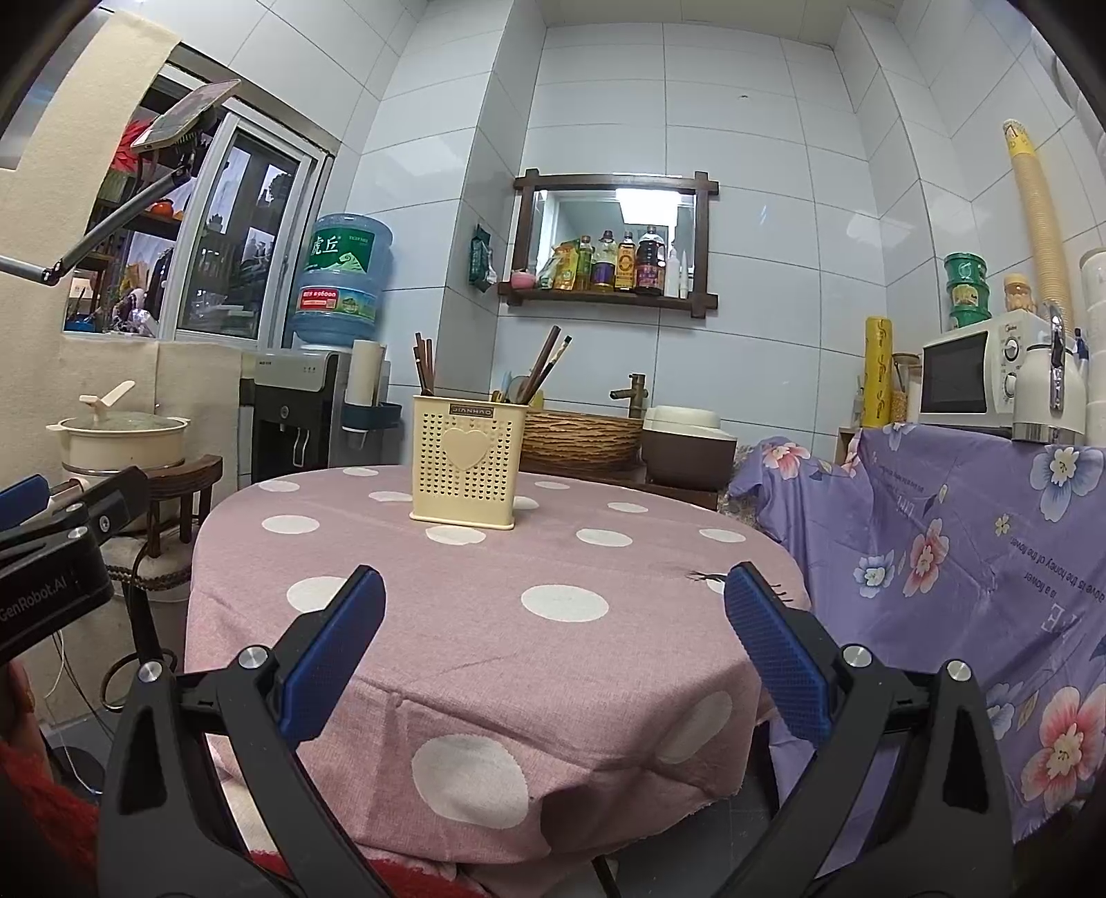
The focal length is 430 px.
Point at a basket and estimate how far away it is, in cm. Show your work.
Position in the image: (466, 444)
Edge pixels: (413, 458), (517, 467)
Size in the image = √((517 − 413)² + (467 − 458)²) = 104 px
True size ≈ 13.1 cm
Depth = focal length × true size ÷ size in the image = 430 × 13.1 ÷ 104 = 54.2 cm
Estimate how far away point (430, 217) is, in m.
1.157
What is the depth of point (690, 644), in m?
0.272
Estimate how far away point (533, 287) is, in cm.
142.1
